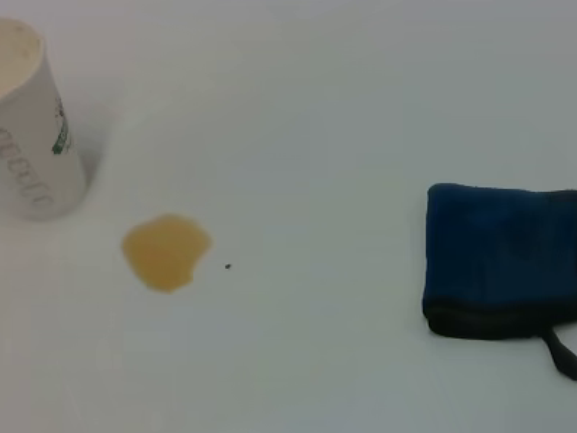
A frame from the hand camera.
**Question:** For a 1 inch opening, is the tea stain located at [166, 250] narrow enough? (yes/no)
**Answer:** no

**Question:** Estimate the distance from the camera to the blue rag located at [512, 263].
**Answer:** around 22.4 inches

